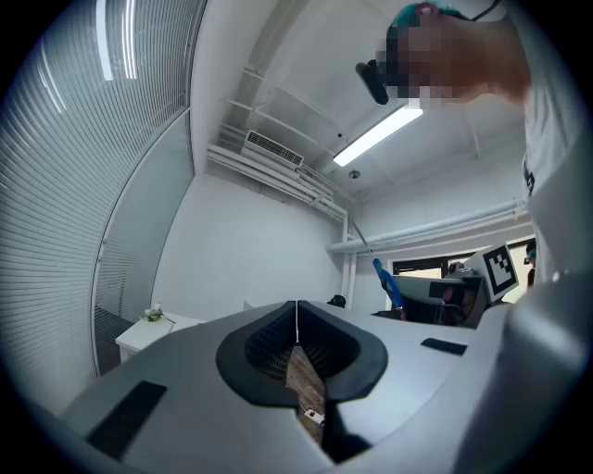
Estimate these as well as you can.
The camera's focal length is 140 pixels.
The depth at the spot at pixel <184, 315> is 1.44 metres.
The spot at pixel <214, 317> is at a depth of 1.64 metres.
The estimated depth of the spot at pixel <185, 271> from the camera is 1.59 metres.
The distance from the camera to the spot at pixel <327, 264> is 2.90 metres.
